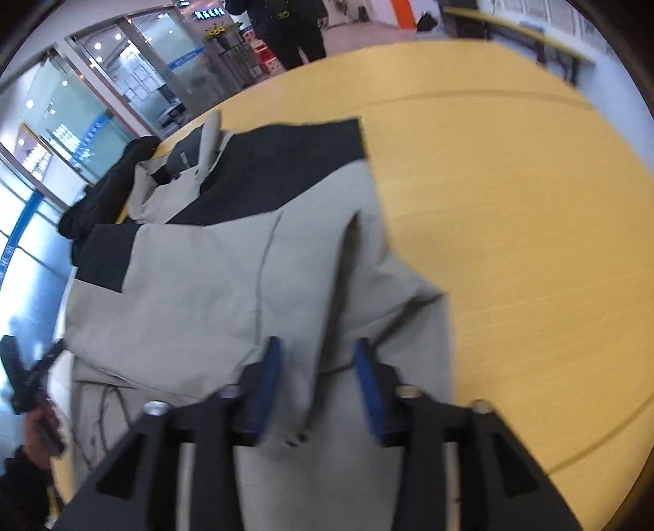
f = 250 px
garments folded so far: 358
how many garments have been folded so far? 358 garments have been folded so far.
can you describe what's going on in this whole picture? a grey and black jacket is lying on a yellow wooden table, with two black gripper jaws with blue pads reaching in from the bottom. on the left, a hand is holding a black device. behind the table there's an indoor space with glass walls and a person in dark clothes standing near the top.
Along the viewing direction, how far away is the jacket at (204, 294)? Around 17.9 centimetres.
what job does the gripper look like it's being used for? it looks like it's being used to fold or arrange a piece of clothing on the table.
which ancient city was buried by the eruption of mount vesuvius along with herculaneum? pompeii
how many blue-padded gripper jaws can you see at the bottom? there are two of them.
